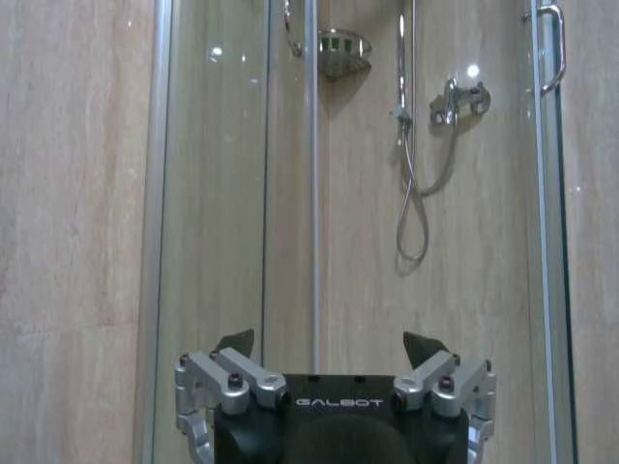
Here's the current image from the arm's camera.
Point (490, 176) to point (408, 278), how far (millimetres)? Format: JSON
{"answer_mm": 403}
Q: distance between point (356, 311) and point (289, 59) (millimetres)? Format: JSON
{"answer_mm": 913}
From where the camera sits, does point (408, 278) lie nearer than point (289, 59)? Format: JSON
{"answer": false}
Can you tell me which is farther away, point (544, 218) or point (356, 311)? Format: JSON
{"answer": "point (356, 311)"}
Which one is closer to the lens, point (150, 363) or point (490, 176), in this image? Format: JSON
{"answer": "point (150, 363)"}
